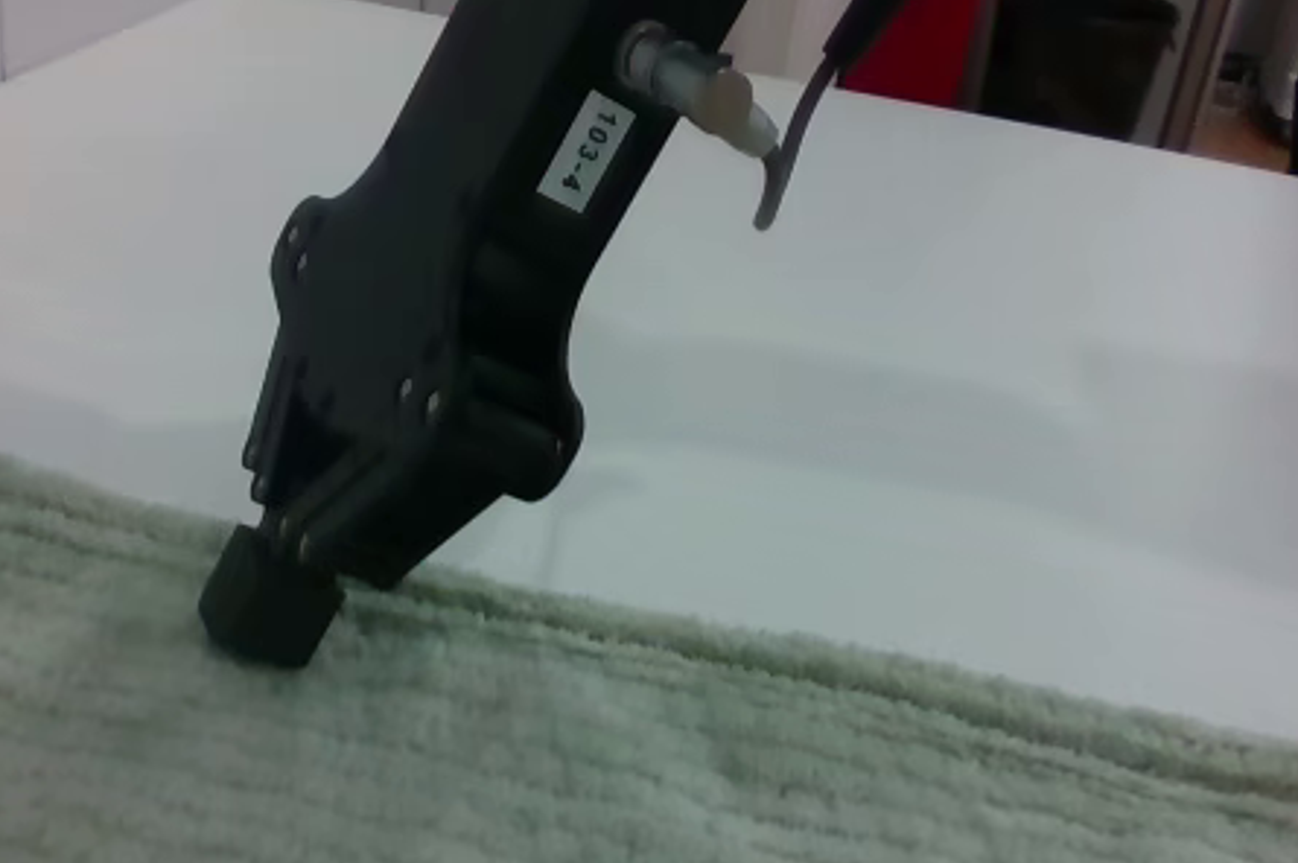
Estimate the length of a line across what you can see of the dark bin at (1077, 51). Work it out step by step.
Physical size ≈ 23.9 cm
Edge pixels: (988, 37), (1157, 70)
Size in the image = sqrt((1157 - 988)^2 + (70 - 37)^2) = 172 px
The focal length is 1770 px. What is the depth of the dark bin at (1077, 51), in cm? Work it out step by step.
Depth = focal length * physical size / size in the image = 1770 * 23.9 / 172 = 245.9 cm
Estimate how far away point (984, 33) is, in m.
2.626
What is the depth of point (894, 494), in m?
0.400
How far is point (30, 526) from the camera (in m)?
0.342
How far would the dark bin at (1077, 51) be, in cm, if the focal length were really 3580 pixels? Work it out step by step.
Depth = focal length * physical size / size in the image = 3580 * 23.9 / 172 = 497.5 cm
